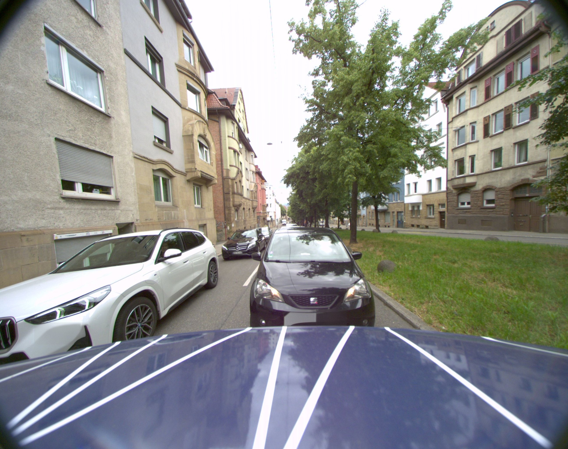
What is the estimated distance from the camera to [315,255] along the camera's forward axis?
4.08 meters

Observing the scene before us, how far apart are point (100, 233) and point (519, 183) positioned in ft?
87.8

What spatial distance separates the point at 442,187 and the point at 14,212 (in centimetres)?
3189

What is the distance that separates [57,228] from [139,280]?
5.35m

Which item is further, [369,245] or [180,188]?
[180,188]

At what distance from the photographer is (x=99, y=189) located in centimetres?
796

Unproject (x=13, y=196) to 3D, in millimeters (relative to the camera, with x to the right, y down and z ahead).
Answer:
(-6568, -733, 4832)

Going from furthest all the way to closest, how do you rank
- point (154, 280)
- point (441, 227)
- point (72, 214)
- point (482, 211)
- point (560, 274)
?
point (441, 227) → point (482, 211) → point (72, 214) → point (560, 274) → point (154, 280)

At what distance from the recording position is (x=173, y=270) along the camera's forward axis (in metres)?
3.59

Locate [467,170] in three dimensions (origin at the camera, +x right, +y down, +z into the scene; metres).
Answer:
(18.16, -5.53, 19.82)

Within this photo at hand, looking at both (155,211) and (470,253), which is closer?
(470,253)

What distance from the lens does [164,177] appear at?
1115 centimetres

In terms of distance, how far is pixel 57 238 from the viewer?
221 inches

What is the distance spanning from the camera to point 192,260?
14.2 feet

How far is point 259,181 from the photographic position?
47.6m

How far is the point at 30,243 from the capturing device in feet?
16.6

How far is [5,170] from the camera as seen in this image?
15.4 feet

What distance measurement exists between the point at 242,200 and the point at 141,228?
16.4m

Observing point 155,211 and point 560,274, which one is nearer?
point 560,274

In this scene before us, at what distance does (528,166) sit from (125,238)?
2669 centimetres

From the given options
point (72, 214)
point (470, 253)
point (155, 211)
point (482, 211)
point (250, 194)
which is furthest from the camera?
point (250, 194)

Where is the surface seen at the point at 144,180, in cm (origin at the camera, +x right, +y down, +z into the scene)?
(-653, -213, 926)

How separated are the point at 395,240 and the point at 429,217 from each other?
18641mm
